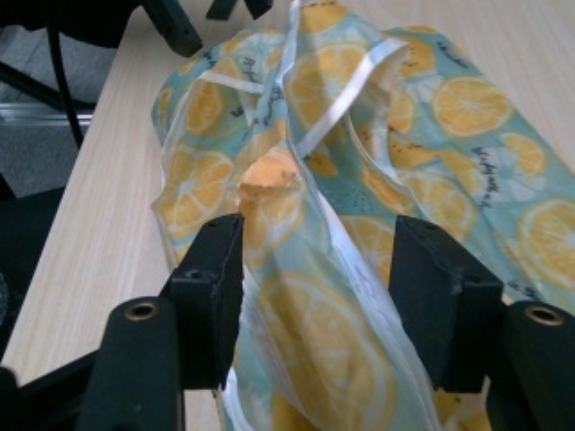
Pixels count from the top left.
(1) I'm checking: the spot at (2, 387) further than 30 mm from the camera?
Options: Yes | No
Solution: Yes
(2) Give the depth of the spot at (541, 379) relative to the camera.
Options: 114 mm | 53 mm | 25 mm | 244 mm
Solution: 53 mm
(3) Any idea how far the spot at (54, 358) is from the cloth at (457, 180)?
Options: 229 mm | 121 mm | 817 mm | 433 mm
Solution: 229 mm
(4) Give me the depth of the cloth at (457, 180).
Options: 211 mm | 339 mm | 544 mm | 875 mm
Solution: 211 mm
